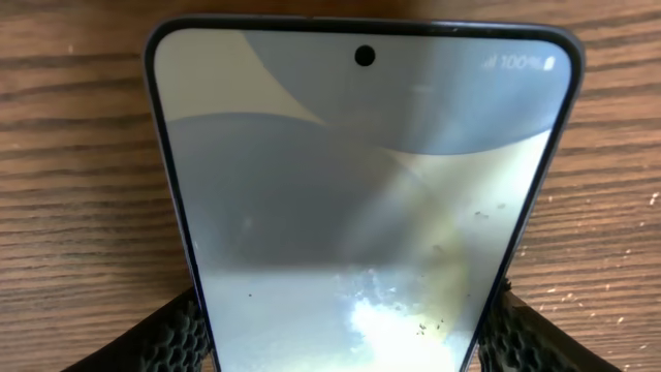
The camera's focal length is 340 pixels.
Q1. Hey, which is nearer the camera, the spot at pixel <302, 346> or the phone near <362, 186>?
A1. phone near <362, 186>

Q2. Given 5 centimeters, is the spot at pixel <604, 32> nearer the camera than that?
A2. no

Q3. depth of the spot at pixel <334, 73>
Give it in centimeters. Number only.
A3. 5.8

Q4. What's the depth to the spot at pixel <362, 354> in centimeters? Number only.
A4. 9.6

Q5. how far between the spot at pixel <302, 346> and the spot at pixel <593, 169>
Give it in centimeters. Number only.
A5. 8.5

